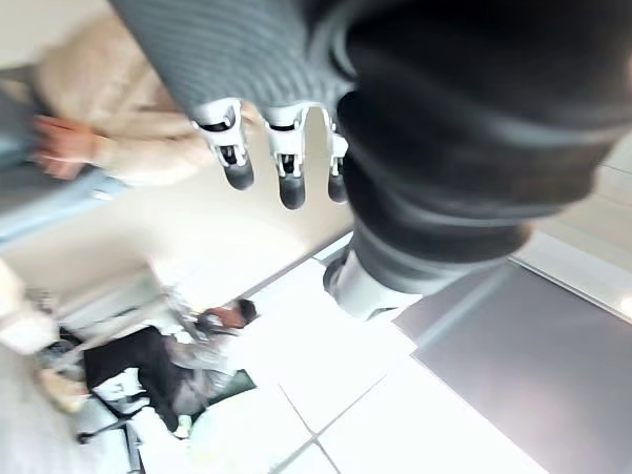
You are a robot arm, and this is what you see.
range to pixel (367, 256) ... 13.4 cm.
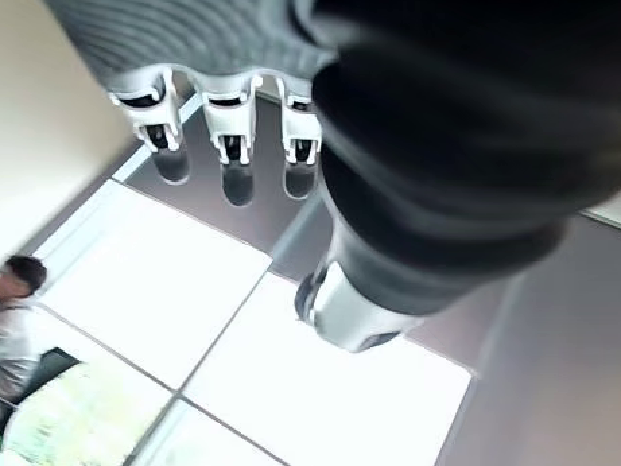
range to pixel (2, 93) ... 167.5 cm.
